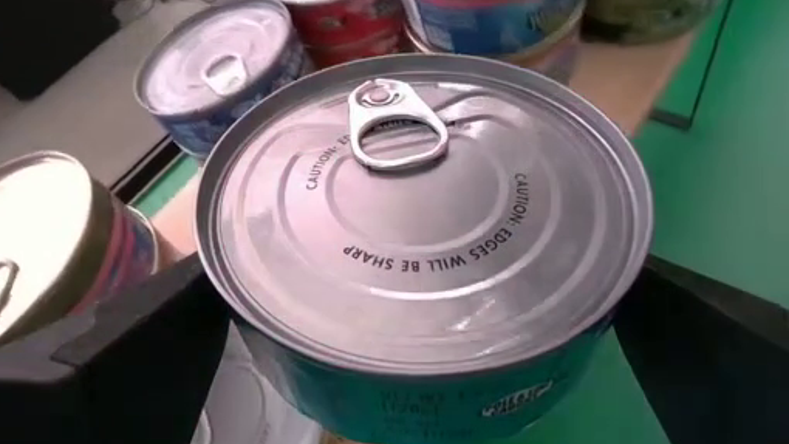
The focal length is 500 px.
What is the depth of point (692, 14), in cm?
24.5
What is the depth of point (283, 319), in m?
0.08
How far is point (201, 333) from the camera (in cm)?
9.0
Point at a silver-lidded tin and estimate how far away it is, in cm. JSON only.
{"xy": [420, 204], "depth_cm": 8.7}
